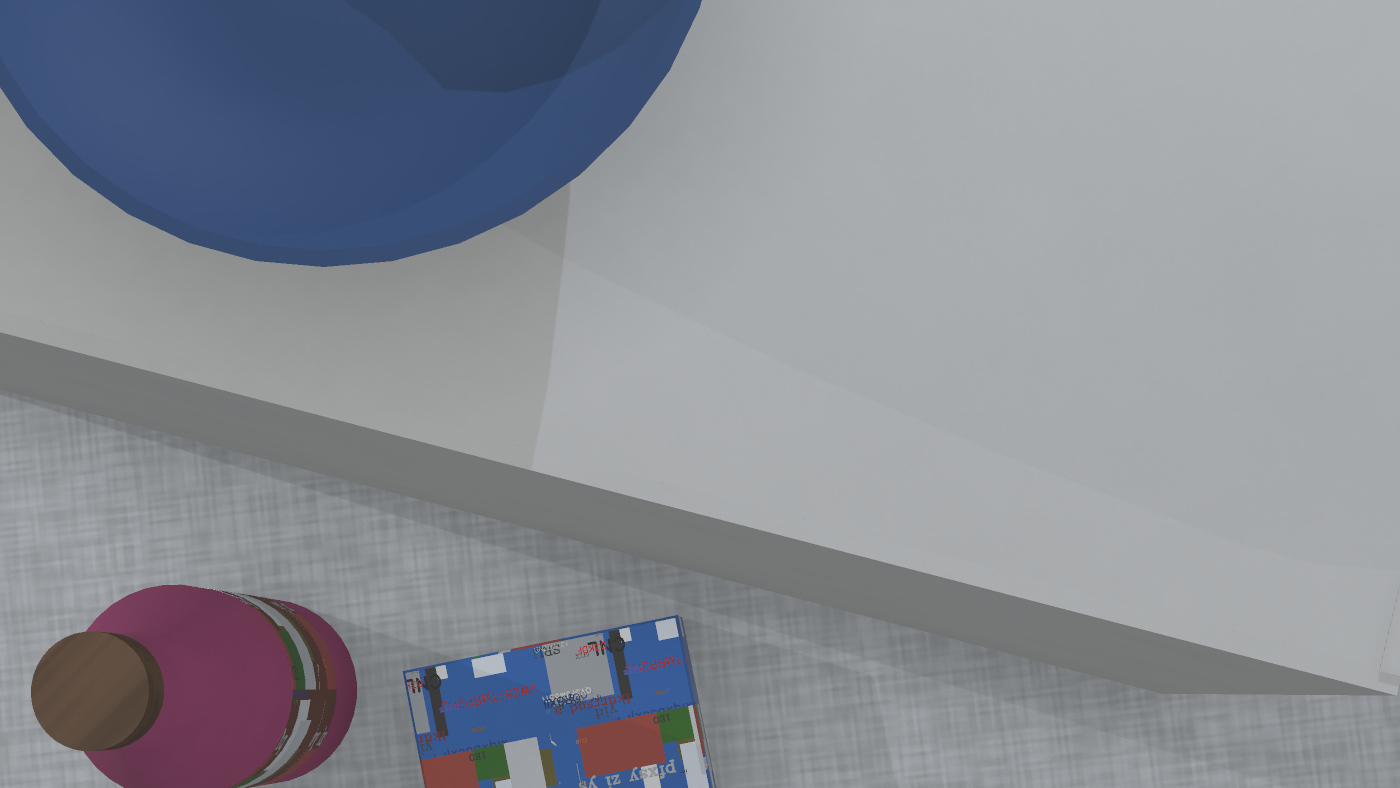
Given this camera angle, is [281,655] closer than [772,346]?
No

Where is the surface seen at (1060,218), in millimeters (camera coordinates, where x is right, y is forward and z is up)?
(67, 570, 33)

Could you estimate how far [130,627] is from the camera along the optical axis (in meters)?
0.828

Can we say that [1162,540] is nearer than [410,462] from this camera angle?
Yes

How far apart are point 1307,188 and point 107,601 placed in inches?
21.39

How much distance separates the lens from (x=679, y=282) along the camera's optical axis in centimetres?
57.2

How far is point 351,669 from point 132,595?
0.464 ft

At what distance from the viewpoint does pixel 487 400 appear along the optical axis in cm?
57.2

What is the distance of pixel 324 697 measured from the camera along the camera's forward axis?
935 mm

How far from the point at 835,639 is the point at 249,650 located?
0.720 ft

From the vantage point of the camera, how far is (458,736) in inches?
37.96

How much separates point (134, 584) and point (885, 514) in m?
0.491

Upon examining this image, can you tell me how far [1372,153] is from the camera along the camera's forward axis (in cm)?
56.8

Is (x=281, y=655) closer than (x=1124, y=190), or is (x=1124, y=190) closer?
(x=1124, y=190)

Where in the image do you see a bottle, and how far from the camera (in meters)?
(199, 690), 0.822 meters

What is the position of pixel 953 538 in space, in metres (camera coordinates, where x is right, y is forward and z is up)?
(0.047, 0.565, -0.027)

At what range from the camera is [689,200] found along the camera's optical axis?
1.882 ft

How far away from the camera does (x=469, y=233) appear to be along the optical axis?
547mm
